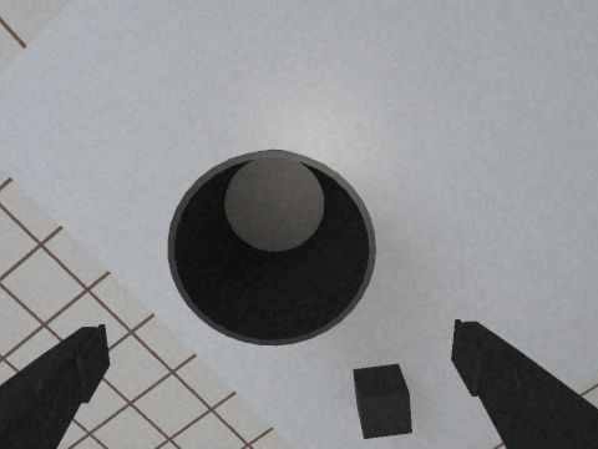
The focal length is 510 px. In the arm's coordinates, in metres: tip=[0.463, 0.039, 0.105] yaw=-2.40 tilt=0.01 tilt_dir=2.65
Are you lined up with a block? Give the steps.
Block: at (383, 400)
Spot straight below the gripper: (281, 195)
Offset right in the picture ≈ 0.058 m
Offset up in the picture ≈ -0.121 m
Picture right, in the arm's axes = (cos(yaw), sin(yaw)) = (cos(-2.40), sin(-2.40)) = (-0.737, -0.675)
Picture up, in the arm's axes = (-sin(yaw), cos(yaw)) = (0.675, -0.737)
Move = offset right × picture right + offset up × picture up = 0.058 × (-0.737, -0.675) + (-0.121) × (0.675, -0.737) = (-0.124, 0.050) m
New position = tip + move = (0.463, 0.039) + (-0.124, 0.050) = (0.339, 0.089) m
Length of the move = √((-0.124)² + 0.050²) = 0.134 m
Lined up (within 0.02 m)? 0.134 ≥ 0.02, so no
